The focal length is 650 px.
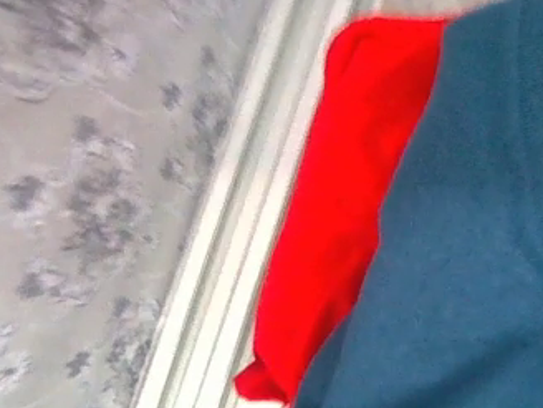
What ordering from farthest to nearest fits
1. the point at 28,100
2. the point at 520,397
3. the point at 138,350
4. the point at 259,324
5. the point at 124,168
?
the point at 138,350, the point at 124,168, the point at 259,324, the point at 28,100, the point at 520,397

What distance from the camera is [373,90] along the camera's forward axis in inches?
9.03

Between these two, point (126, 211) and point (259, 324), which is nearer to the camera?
point (259, 324)

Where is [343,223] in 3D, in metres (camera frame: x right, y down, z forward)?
(0.025, 0.007, 0.221)

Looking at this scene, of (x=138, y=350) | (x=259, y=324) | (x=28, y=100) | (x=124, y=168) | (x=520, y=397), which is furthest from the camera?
(x=138, y=350)

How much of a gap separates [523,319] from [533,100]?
0.059 metres

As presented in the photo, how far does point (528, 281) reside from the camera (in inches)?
6.69

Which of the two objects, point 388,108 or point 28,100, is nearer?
point 28,100

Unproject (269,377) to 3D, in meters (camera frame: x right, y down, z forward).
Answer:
(-0.001, 0.058, 0.215)

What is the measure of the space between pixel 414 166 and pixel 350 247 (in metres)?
0.046

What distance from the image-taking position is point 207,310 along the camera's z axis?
0.307 metres

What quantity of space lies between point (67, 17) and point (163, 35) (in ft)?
0.182

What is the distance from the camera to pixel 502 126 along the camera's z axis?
6.71 inches

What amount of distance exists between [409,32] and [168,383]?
0.619 ft

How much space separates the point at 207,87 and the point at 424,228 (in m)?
0.158

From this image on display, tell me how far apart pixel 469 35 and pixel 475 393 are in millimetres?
99

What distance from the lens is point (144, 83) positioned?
0.259 metres

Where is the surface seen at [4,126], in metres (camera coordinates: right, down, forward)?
(-0.075, -0.021, 0.197)

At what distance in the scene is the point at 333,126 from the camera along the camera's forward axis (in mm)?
236

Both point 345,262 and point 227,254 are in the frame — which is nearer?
point 345,262

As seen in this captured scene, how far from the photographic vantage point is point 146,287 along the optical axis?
11.73 inches

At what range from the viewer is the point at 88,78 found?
0.227m

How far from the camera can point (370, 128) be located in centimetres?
22.7
